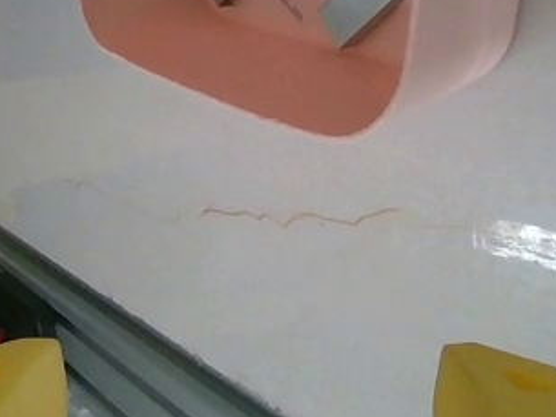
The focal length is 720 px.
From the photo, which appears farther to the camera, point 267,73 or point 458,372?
point 267,73

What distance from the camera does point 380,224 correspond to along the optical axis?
19.9 centimetres

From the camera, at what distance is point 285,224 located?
23.2 cm

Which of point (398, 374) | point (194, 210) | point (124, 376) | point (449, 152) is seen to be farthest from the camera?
point (124, 376)

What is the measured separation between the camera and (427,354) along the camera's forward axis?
0.20 metres

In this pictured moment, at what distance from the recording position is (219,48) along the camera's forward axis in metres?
0.20

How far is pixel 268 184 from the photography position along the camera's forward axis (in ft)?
0.76

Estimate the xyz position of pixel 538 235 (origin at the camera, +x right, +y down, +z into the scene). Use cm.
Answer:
(5.7, 0.6, 16.2)

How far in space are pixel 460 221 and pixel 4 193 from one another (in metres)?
0.35

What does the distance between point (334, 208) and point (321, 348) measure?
0.160ft

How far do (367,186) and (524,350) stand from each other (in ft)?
0.18

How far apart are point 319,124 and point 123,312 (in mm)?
228

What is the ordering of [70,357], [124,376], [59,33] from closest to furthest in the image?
1. [59,33]
2. [124,376]
3. [70,357]

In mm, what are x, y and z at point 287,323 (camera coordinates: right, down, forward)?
(3, 37, 244)

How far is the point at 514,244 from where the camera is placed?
0.549 ft

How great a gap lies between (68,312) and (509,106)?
1.015ft

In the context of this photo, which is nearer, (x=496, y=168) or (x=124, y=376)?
(x=496, y=168)

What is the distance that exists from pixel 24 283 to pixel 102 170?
0.532ft

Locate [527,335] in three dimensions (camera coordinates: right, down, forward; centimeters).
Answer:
(5.7, 2.9, 17.2)

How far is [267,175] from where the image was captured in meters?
0.23

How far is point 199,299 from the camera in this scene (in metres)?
0.29

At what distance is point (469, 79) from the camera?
0.15 meters

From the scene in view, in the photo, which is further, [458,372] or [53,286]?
[53,286]
